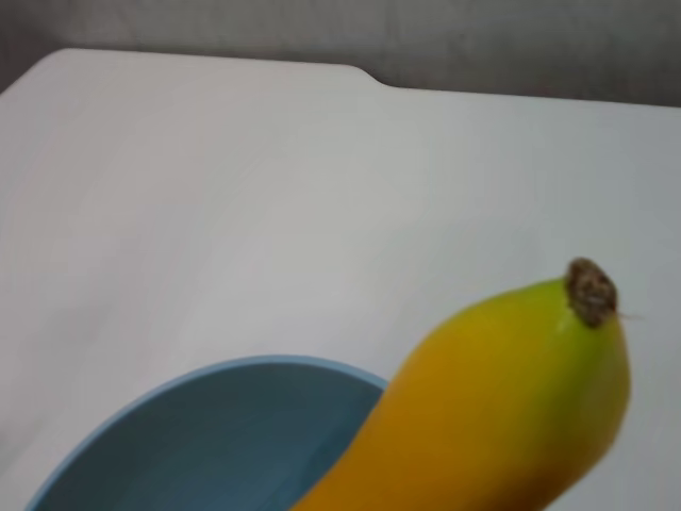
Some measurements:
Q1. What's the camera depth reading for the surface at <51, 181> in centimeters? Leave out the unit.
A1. 56.0

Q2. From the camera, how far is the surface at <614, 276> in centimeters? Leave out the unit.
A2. 34.1

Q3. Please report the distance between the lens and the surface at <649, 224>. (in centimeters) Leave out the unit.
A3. 35.7

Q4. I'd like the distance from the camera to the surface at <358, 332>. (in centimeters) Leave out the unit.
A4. 36.1

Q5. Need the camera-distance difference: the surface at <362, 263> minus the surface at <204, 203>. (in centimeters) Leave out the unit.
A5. -8.5

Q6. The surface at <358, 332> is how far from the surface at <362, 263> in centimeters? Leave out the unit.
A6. 5.2

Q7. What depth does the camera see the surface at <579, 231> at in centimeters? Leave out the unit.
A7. 36.7

